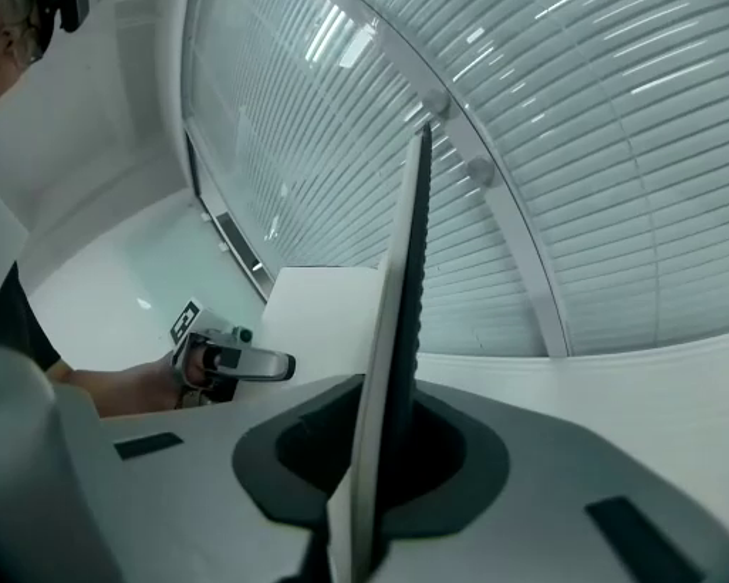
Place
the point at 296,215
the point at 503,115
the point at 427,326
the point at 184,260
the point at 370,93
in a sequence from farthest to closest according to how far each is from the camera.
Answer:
the point at 184,260, the point at 296,215, the point at 427,326, the point at 370,93, the point at 503,115

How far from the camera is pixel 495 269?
326 millimetres

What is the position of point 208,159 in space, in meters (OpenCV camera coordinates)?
(-0.925, -0.735, 0.954)

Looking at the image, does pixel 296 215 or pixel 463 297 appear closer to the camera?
pixel 463 297

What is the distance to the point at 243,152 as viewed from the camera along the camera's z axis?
64.7 centimetres

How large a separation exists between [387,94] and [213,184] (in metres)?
1.299

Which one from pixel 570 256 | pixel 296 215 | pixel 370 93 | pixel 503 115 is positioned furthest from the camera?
pixel 296 215

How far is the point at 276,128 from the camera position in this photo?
46.1cm

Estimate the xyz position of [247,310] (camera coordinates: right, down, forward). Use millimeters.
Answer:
(-1085, 196, 1887)

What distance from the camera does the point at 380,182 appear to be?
37.3 centimetres

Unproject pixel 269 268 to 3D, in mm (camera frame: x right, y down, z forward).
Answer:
(-508, -117, 1089)

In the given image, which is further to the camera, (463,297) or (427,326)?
(427,326)

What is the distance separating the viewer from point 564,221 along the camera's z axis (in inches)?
8.10

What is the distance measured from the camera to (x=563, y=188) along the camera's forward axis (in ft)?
0.611

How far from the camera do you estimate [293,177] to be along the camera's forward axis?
0.535 meters

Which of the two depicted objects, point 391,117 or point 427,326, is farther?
point 427,326

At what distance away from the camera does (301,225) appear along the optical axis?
64.7 cm

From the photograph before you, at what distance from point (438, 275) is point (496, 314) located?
13.9cm

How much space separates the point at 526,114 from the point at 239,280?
2.173 metres

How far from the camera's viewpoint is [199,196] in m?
1.676

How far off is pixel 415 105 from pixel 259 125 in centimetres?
52.6

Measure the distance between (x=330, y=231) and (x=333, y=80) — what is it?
361mm

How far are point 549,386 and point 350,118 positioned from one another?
1.888ft
